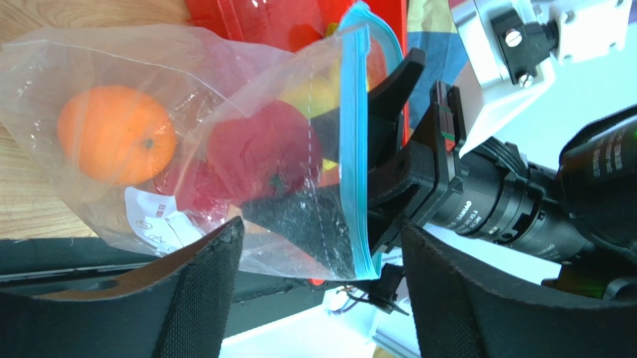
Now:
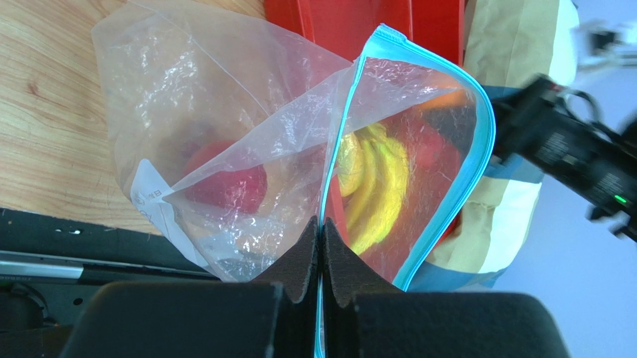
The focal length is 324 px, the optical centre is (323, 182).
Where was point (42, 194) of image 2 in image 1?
out of view
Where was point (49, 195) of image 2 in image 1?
out of view
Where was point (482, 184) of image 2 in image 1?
hidden
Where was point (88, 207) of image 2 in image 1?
out of view
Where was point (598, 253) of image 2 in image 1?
hidden
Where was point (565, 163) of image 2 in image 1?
moved
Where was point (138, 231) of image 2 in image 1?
[58, 237]
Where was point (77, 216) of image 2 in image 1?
out of view
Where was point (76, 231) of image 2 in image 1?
out of view
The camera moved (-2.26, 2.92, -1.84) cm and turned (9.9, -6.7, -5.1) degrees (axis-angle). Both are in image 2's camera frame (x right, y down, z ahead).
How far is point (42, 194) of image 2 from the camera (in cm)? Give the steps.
Match in image 1: out of view, so can't triangulate
Depth ≈ 24.5 cm
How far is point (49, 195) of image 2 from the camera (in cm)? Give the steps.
Match in image 1: out of view, so can't triangulate
Depth ≈ 24.8 cm
